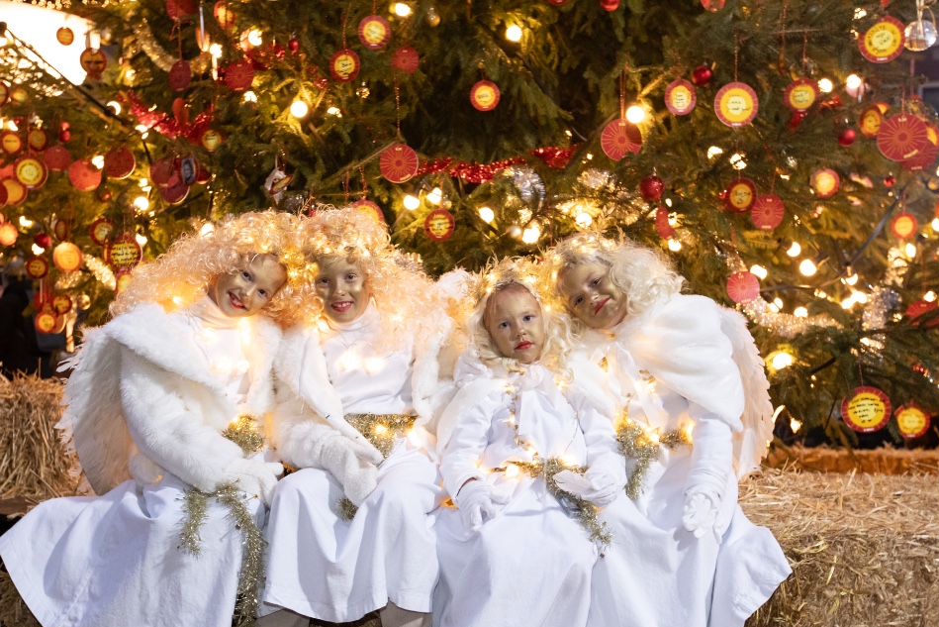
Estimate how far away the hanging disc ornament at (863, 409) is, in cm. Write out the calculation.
Opposite edges: (840, 410), (892, 410)
Real size ≈ 21.6 cm
Size in the image = 892 − 840 = 52 px
Focal length ≈ 1080 px
Depth = focal length × real size ÷ size in the image = 1080 × 21.6 ÷ 52 = 448.6 cm
